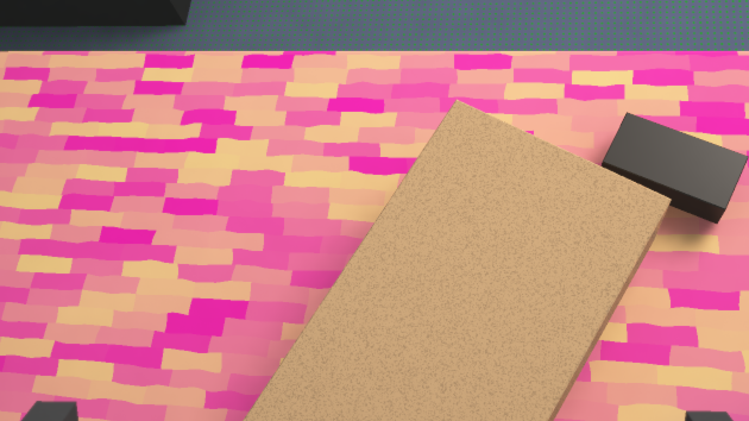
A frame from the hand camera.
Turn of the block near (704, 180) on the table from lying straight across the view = 29 degrees
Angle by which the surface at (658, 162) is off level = 0 degrees
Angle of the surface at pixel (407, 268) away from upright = 90 degrees
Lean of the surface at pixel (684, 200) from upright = 1 degree
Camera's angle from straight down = 25 degrees
